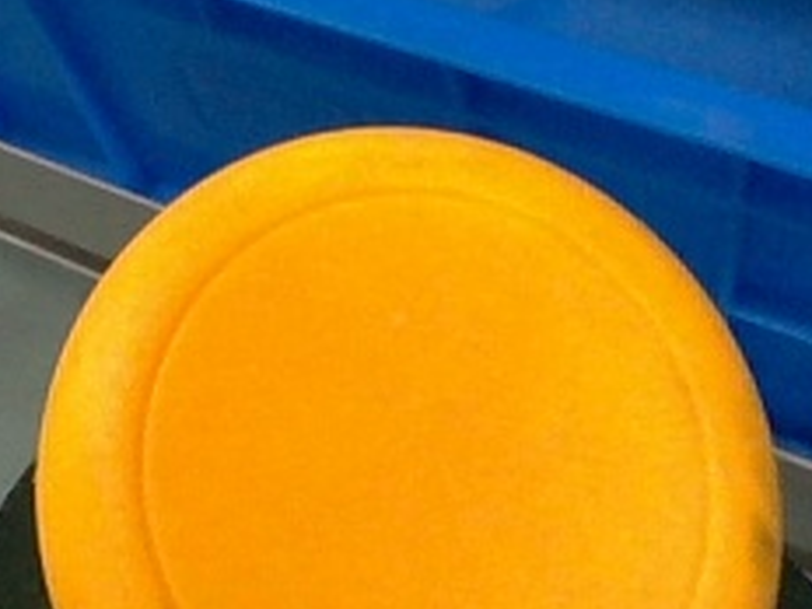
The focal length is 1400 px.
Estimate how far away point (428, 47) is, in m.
0.306
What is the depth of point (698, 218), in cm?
30.8
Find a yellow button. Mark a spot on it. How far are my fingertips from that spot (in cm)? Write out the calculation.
Where the fingertips would meet: at (341, 421), depth ≈ 10.1 cm
Yellow button: at (411, 502), depth ≈ 6.9 cm
Forward = object depth - fingertip depth = 6.9 - 10.1 = -3.2 cm
Right of the fingertips ≈ 0.1 cm
Down from the fingertips ≈ -0.3 cm
Total distance = √(forward² + right² + down²) = √((-3.2)² + 0.1² + (-0.3)²) = 3.2 cm
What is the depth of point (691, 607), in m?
0.068
